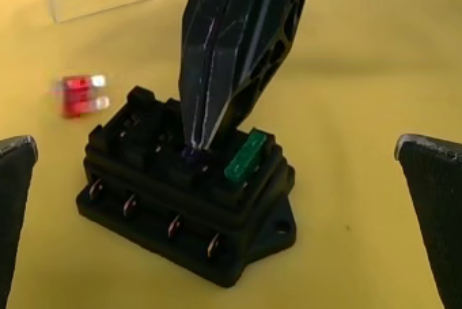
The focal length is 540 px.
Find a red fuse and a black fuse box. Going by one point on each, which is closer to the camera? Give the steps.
Red fuse: at (82, 94), depth ≈ 24.3 cm
Black fuse box: at (188, 210), depth ≈ 16.9 cm
Comparison: 16.9 < 24.3
Closer to the camera: black fuse box
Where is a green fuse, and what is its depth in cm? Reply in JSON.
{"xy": [245, 158], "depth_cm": 16.4}
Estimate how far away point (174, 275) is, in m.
0.178
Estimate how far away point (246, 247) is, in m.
0.167
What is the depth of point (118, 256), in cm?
18.7
